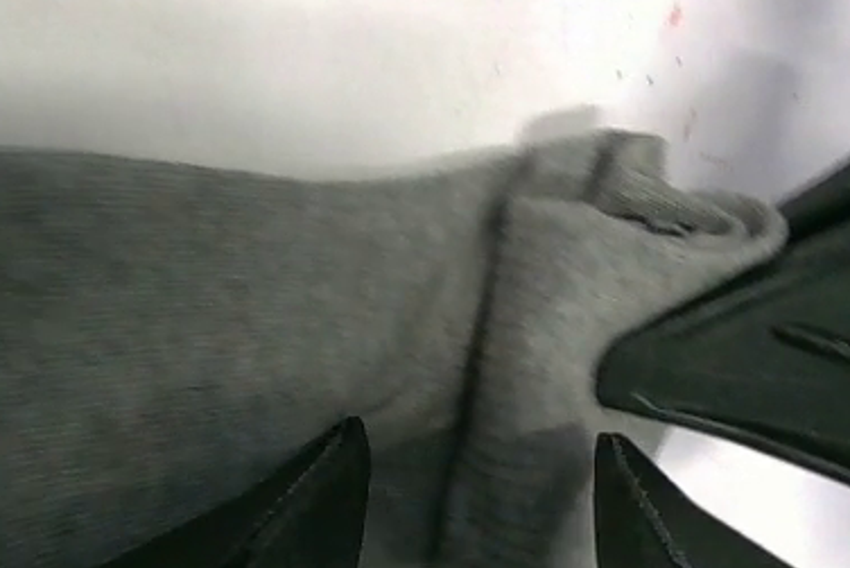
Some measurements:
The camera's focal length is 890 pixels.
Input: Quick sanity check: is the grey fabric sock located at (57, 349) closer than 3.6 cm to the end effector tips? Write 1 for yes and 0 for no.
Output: 0
